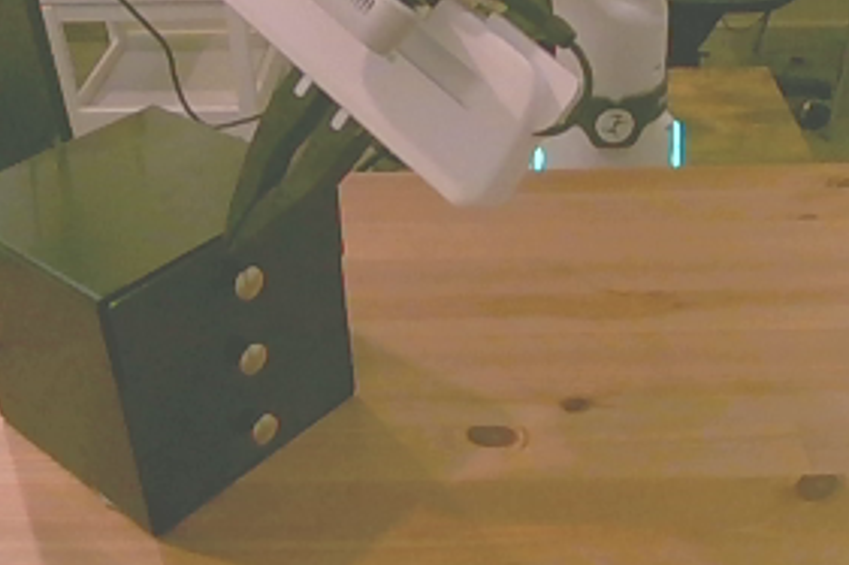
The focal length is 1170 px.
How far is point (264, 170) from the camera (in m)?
0.59
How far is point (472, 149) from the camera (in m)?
0.53
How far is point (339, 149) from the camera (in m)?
0.57
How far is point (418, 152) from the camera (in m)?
0.54
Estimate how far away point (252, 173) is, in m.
0.59
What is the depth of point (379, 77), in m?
0.55
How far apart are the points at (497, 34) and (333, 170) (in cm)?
11.5
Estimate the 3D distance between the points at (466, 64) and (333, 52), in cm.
7.0
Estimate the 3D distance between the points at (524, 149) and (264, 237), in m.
0.15
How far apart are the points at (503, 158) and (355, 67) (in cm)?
8.9
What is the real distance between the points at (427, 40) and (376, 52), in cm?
2.6
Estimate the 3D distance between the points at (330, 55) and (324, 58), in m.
0.004
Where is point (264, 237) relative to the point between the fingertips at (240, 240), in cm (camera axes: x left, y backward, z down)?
-1.3, 0.4, -0.1
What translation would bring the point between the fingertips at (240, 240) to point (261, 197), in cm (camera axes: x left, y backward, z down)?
-1.4, 1.9, -2.1
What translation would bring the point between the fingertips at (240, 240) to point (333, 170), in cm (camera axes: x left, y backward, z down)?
-5.0, 1.9, -3.5
